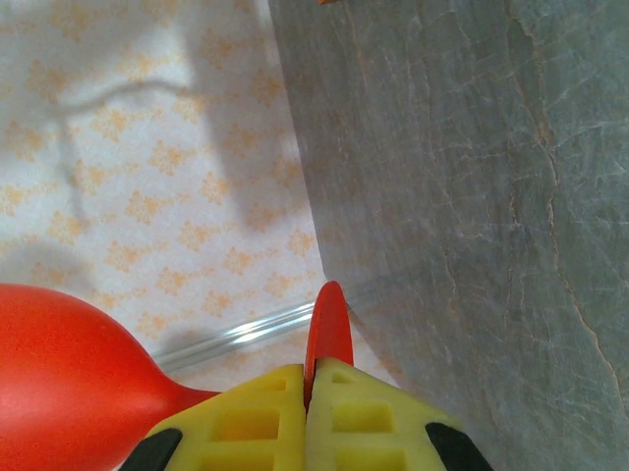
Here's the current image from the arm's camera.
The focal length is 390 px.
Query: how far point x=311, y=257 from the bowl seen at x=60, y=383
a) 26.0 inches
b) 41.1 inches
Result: a) 26.0 inches
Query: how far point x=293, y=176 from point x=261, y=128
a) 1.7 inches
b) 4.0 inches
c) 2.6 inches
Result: b) 4.0 inches
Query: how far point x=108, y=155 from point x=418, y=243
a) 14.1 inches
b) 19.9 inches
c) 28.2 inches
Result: b) 19.9 inches
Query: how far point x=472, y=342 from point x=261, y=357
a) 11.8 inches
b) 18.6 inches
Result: b) 18.6 inches
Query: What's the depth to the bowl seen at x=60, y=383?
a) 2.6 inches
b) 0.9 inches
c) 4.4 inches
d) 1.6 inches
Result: c) 4.4 inches
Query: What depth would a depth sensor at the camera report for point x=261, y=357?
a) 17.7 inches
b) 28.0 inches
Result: b) 28.0 inches
